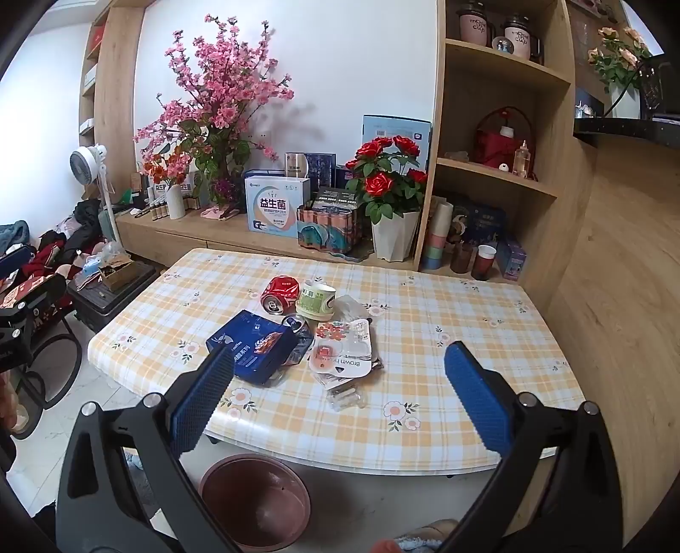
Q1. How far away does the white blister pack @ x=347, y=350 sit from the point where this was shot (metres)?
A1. 0.47 m.

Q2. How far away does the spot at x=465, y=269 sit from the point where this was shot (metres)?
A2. 0.86 m.

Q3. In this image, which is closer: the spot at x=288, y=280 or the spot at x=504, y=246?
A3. The spot at x=288, y=280.

